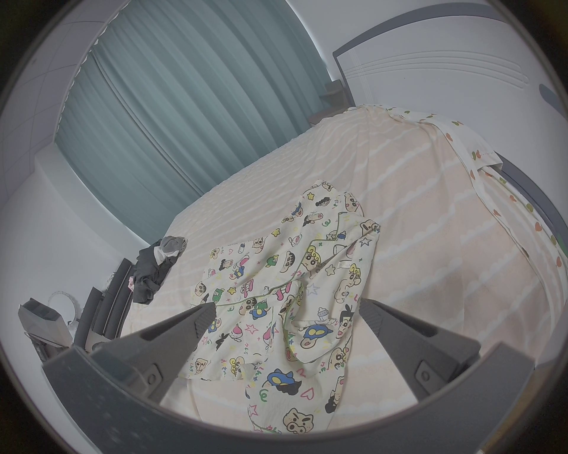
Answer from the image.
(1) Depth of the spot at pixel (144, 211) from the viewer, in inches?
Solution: Somewhere near 67 in.
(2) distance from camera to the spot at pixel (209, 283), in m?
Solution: About 0.44 m from the camera.
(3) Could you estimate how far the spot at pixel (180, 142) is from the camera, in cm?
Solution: It's roughly 121 cm from the lens.
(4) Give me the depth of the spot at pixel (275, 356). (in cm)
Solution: Roughly 19 cm.
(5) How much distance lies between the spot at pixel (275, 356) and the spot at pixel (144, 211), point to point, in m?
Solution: That's roughly 2.52 m.
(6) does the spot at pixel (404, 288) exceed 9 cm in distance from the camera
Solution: yes
